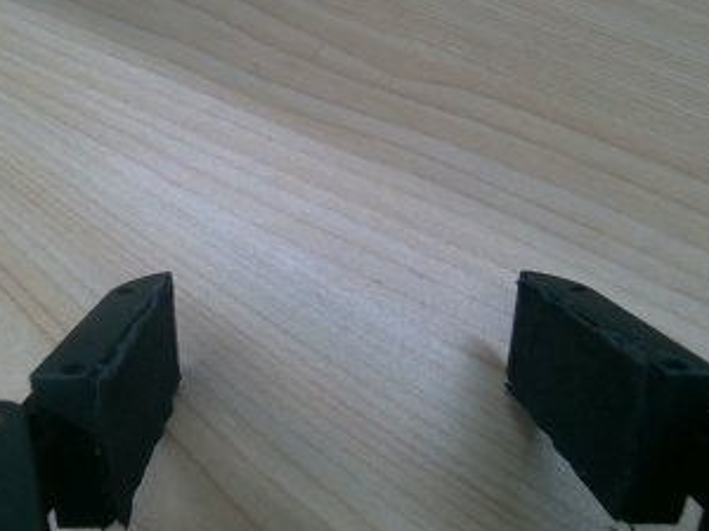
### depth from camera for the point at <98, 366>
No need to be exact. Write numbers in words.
Two inches

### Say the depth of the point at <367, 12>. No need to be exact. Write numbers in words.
Seven inches

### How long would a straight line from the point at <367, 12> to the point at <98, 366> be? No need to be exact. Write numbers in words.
Six inches

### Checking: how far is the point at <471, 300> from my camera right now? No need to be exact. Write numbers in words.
Five inches

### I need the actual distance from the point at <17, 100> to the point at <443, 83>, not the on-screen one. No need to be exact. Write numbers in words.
Five inches

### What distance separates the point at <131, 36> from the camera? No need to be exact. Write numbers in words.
Six inches

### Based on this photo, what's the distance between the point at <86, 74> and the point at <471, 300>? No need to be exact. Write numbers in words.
Five inches

